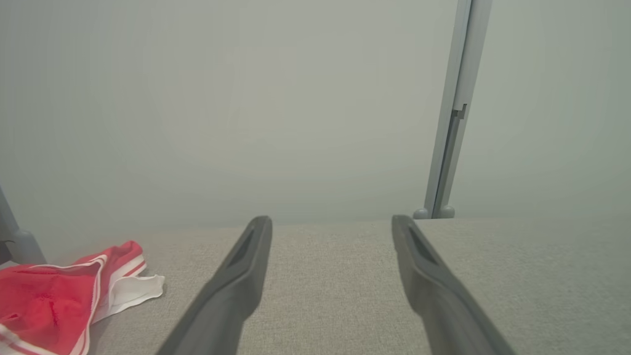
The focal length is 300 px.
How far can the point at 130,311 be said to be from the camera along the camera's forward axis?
0.970 ft

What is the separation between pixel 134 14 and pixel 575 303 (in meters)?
0.786

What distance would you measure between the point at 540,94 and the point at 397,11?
15.55 inches

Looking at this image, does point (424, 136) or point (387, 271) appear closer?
point (387, 271)

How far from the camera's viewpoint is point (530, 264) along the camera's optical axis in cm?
34.2

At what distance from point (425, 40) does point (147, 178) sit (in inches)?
26.06

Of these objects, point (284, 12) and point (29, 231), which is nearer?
point (284, 12)

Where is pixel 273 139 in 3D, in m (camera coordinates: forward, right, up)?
(0.681, -0.091, 0.082)

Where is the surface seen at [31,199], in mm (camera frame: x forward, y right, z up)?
(681, -625, -49)

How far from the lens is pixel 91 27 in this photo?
57.9cm

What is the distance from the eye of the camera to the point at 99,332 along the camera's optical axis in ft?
0.891

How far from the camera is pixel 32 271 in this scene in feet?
0.901

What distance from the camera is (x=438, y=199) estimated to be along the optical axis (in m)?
0.781

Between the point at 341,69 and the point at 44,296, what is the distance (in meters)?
0.578

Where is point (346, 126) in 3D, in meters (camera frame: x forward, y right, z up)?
(0.683, 0.070, 0.113)

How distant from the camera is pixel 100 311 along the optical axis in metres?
0.282

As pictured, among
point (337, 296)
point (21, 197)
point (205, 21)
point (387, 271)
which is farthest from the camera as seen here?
point (21, 197)

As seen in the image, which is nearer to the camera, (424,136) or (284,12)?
(284,12)

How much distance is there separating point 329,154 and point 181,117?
0.320m

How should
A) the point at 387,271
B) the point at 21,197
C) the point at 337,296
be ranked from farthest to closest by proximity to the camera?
the point at 21,197 > the point at 387,271 > the point at 337,296

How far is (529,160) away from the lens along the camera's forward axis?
741mm

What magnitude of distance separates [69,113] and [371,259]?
2.149 ft

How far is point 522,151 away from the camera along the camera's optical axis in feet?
2.406
